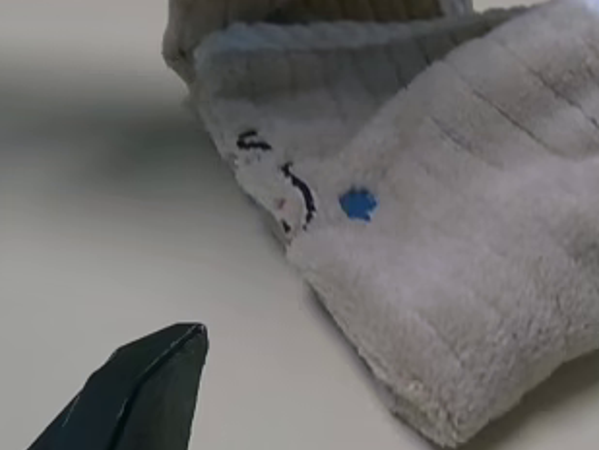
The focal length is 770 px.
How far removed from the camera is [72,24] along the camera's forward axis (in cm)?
34.7

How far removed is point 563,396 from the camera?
0.625 ft

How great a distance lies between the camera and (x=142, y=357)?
0.340 feet

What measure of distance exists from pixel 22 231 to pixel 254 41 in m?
0.09

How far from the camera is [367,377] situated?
7.76 inches

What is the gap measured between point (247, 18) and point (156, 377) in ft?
0.58

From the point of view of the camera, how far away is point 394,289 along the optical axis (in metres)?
0.19

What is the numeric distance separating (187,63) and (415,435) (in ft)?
0.47

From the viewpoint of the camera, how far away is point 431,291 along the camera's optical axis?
186mm

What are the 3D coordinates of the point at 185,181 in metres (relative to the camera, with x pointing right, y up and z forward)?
(-0.038, 0.014, 0.261)

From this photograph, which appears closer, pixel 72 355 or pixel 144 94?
pixel 72 355

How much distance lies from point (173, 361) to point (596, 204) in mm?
125

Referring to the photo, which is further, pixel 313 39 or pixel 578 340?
pixel 313 39

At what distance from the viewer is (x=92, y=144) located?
278 millimetres

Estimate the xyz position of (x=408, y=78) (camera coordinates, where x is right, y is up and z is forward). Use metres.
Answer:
(0.034, 0.045, 0.241)

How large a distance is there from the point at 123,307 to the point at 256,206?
57 millimetres

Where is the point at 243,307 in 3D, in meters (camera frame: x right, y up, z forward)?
(-0.016, -0.024, 0.217)

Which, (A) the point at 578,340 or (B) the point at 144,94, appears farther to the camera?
(B) the point at 144,94

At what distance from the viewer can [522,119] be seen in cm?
21.1

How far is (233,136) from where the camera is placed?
23.6 centimetres

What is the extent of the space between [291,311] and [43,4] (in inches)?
8.83
